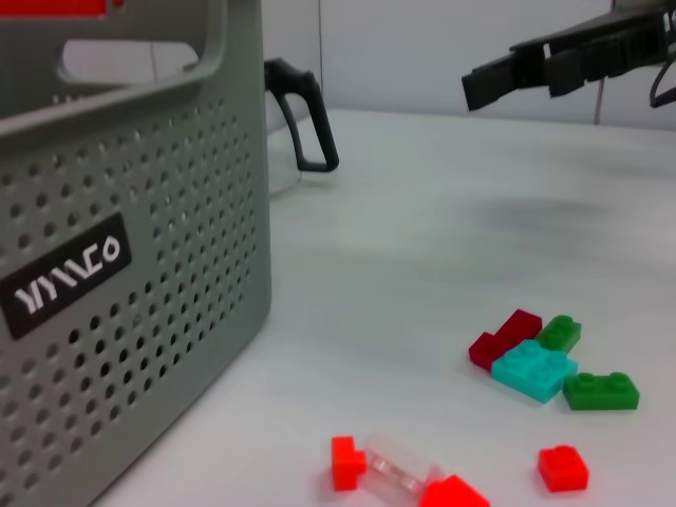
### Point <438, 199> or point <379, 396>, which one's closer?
Of point <379, 396> and point <438, 199>, the shallower in depth is point <379, 396>.

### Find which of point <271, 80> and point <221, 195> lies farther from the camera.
Comparing how far point <271, 80> and point <221, 195> are from the camera, the farther is point <271, 80>.

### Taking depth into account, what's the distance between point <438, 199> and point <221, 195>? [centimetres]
distance from point <438, 199> to point <221, 195> is roughly 32.0 cm

